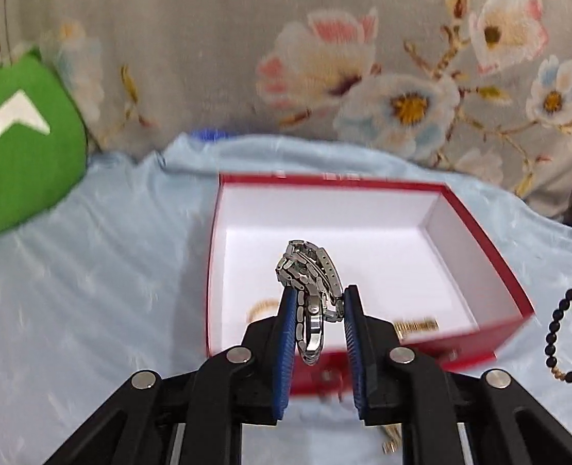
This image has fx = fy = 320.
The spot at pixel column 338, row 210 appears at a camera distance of 44 cm.
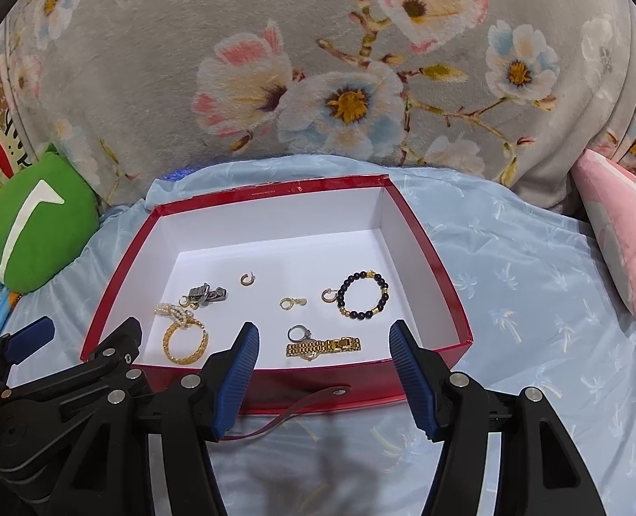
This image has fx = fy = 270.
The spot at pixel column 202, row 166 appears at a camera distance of 47 cm.
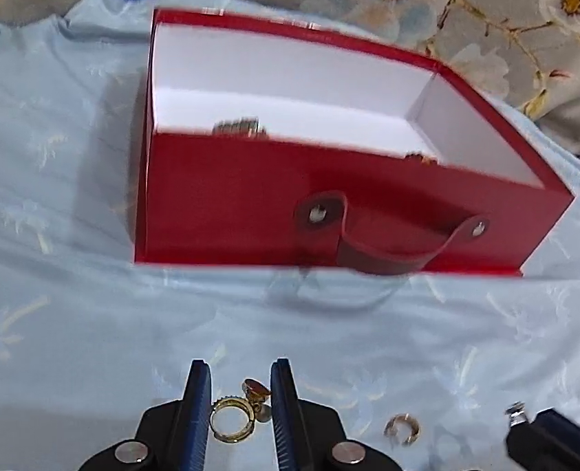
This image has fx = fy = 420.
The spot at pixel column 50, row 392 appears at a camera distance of 16 cm.
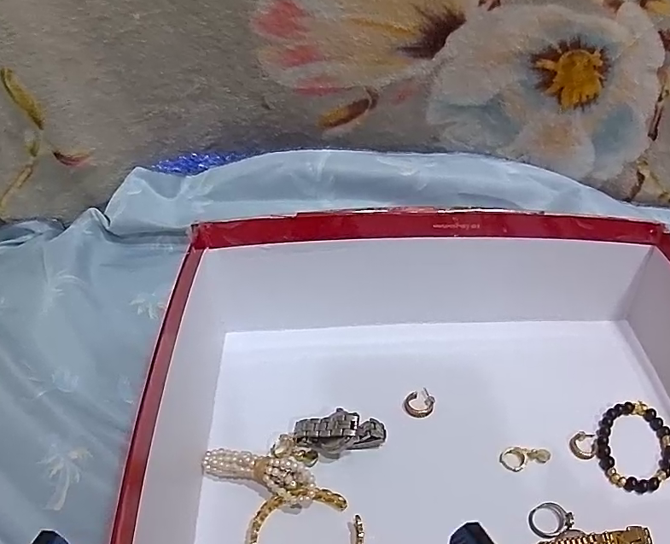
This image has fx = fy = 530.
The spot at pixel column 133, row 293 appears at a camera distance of 40 cm.
